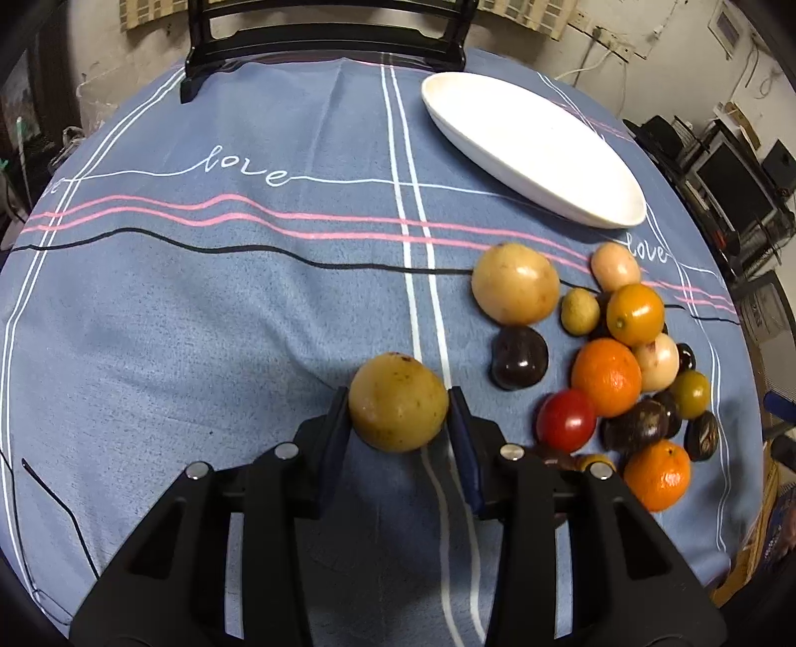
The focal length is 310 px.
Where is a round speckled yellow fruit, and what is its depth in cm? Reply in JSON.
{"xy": [396, 398], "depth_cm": 9.8}
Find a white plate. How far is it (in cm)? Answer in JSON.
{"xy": [515, 133], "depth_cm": 26.7}
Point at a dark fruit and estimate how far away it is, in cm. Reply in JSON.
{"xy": [521, 358], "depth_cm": 13.3}
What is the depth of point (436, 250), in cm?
17.4
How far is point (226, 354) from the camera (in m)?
0.119
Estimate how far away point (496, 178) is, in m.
0.202
